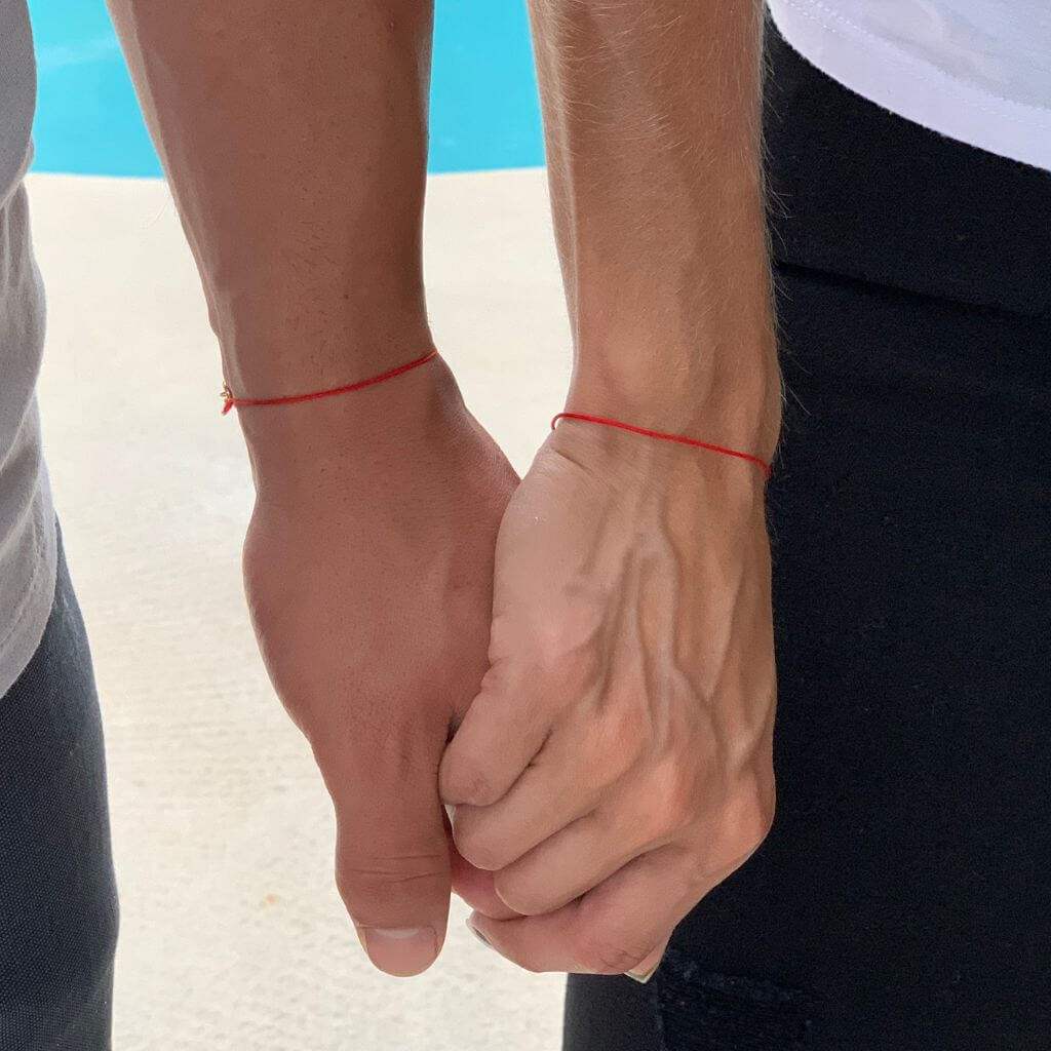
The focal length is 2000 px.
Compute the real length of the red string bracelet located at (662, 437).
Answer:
5.8 centimetres
